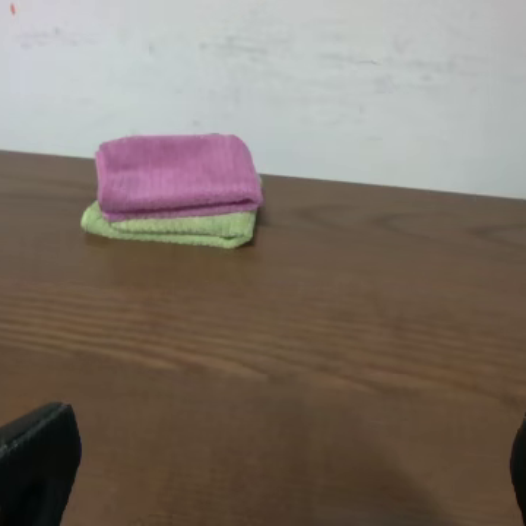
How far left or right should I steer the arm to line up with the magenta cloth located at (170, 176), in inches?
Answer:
left by 4.7
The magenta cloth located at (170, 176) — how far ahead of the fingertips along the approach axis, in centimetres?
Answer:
38.6
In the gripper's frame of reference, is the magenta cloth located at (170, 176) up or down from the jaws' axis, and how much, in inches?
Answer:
down by 2.2
